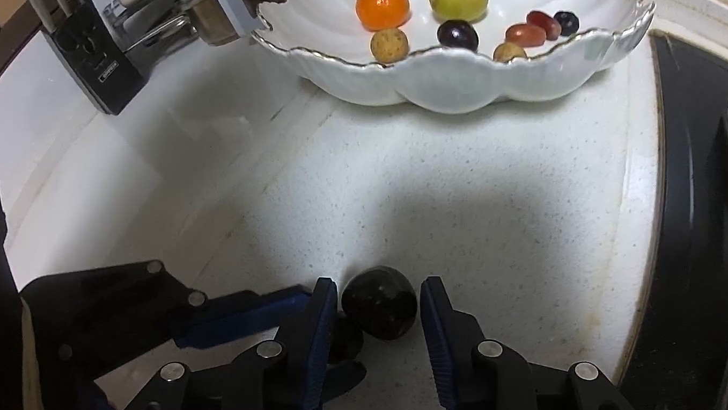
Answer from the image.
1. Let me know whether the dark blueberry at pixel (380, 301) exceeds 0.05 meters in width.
no
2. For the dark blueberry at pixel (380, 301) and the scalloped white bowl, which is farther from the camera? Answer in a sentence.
Of the two, the dark blueberry at pixel (380, 301) and the scalloped white bowl, the farther is the scalloped white bowl.
